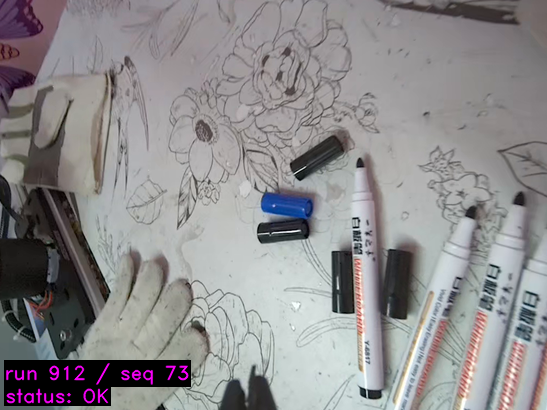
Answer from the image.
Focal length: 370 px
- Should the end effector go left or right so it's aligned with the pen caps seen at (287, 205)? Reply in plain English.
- The pen caps seen at (287, 205)? right.
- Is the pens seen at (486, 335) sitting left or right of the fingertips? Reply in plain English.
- It's right for the pens seen at (486, 335).
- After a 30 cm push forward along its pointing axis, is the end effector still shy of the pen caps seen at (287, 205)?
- no
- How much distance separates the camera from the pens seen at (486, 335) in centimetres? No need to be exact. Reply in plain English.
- Depth: 17 cm.
